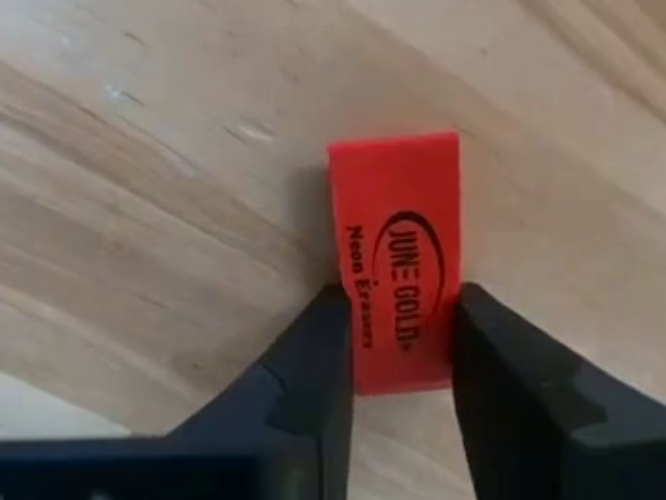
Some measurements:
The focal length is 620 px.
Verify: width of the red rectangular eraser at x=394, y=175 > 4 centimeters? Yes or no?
No
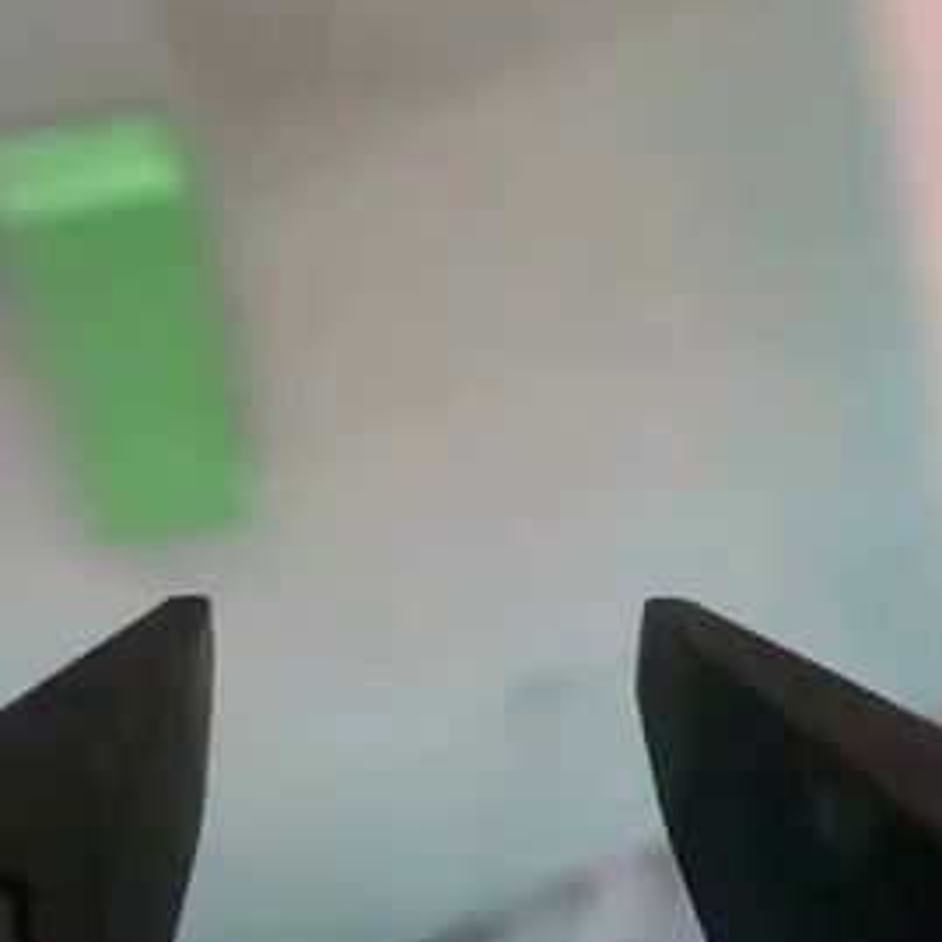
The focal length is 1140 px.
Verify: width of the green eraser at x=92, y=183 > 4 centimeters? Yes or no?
No
